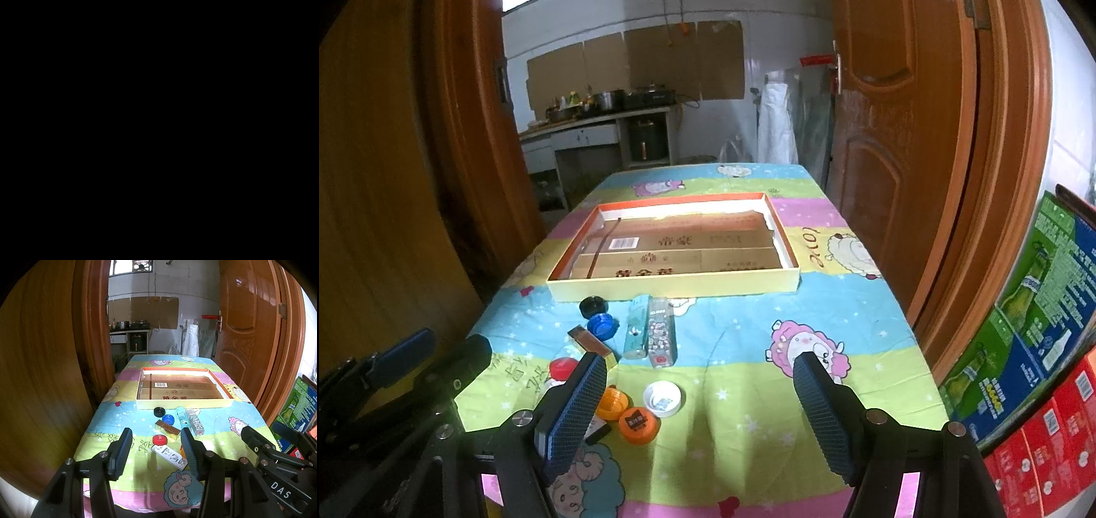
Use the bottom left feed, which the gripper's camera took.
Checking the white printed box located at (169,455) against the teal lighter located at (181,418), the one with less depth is the white printed box.
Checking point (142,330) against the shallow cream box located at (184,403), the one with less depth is the shallow cream box located at (184,403).
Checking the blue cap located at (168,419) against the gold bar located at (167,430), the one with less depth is the gold bar.
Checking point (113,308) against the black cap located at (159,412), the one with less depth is the black cap located at (159,412).
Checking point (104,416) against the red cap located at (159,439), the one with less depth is the red cap located at (159,439).
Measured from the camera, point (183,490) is 16.3 centimetres away.
